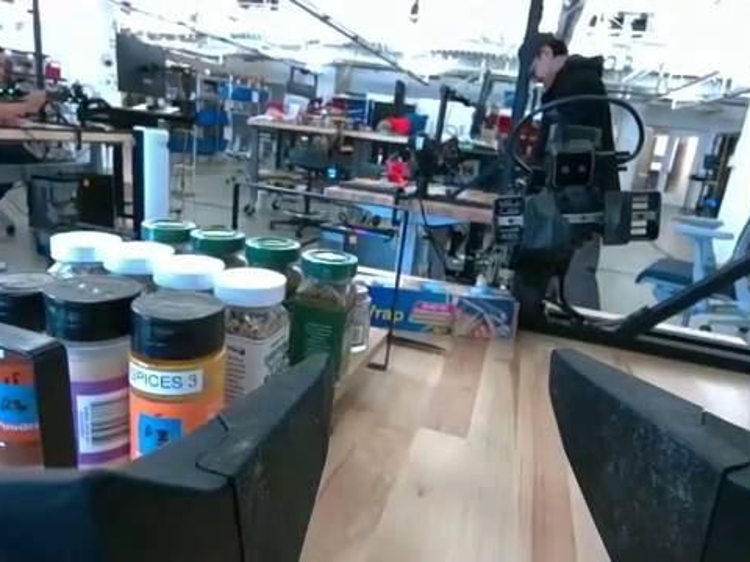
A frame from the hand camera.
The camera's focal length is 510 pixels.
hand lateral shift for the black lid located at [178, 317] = left by 4 in
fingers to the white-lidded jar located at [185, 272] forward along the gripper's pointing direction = 8 in
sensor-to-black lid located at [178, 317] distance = 9 in
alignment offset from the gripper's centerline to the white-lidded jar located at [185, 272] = left by 6 in / down by 2 in
